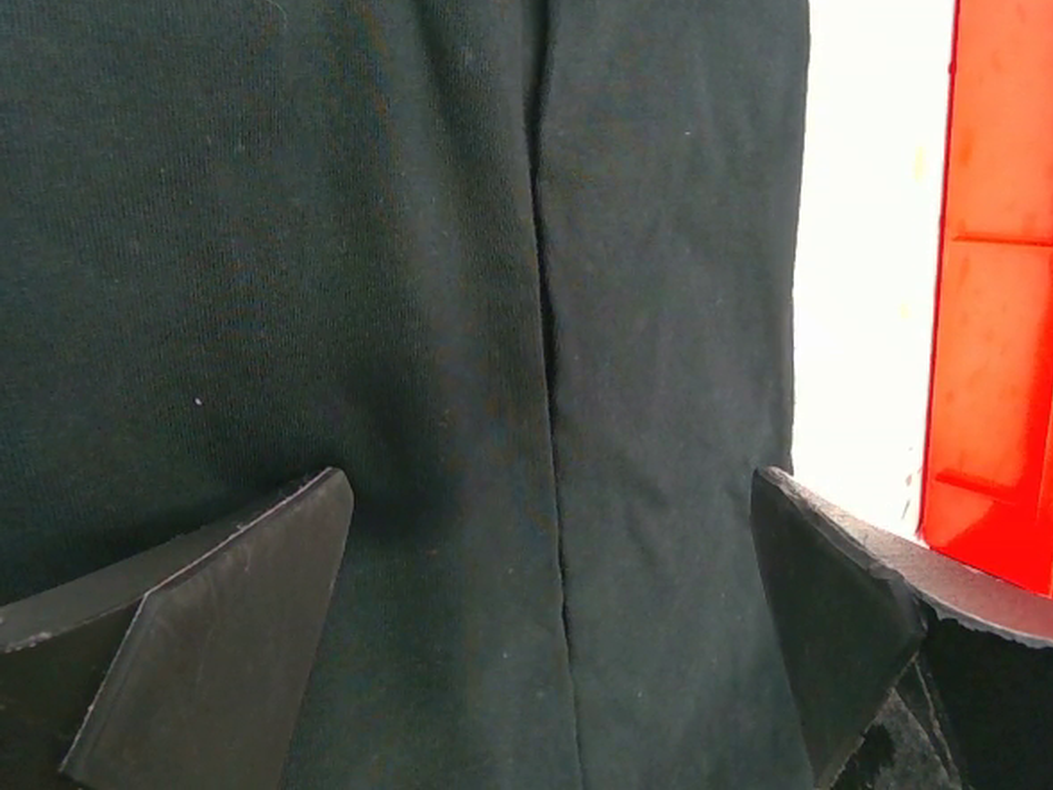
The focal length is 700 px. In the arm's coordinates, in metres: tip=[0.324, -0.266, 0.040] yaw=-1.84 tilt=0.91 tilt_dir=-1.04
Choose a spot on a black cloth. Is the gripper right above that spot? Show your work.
Black cloth: at (438, 236)
Going straight down, the gripper lands at: (483, 452)
Error right in the picture ≈ -0.011 m
Error up in the picture ≈ 0.050 m
Picture right, in the arm's axes = (cos(yaw), sin(yaw)) = (cos(-1.84), sin(-1.84)) = (-0.266, -0.964)
Picture up, in the arm's axes = (-sin(yaw), cos(yaw)) = (0.964, -0.266)
Move = error right × picture right + error up × picture up = -0.011 × (-0.266, -0.964) + 0.050 × (0.964, -0.266) = (0.051, -0.003) m
Goal = tip + move = (0.324, -0.266) + (0.051, -0.003) = (0.375, -0.269) m
Distance to move = √(0.051² + (-0.003)²) = 0.051 m
Lined up (within 0.02 m)? 0.051 ≥ 0.02, so no
